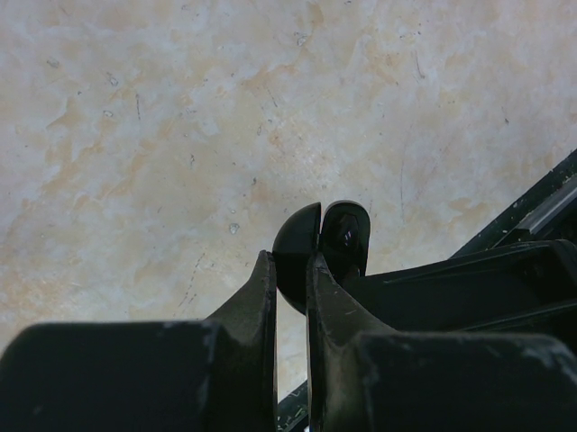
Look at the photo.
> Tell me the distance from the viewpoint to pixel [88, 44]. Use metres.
0.251 metres
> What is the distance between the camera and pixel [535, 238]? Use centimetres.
40.6 centimetres
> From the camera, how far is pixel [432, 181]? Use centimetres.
35.9 centimetres
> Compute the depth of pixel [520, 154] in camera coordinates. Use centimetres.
39.4 centimetres
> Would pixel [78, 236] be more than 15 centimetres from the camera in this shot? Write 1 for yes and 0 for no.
1
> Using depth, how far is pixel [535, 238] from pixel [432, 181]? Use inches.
6.3 inches
